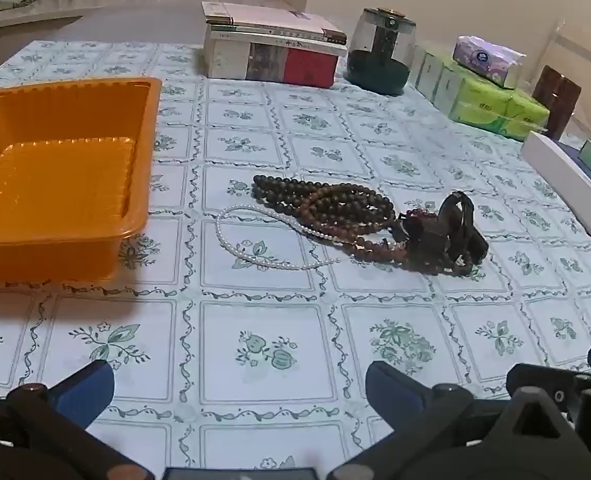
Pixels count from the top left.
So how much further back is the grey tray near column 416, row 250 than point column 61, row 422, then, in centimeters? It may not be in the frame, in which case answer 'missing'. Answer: missing
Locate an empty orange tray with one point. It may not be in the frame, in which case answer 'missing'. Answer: column 13, row 185
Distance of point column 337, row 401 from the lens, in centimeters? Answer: 21.1
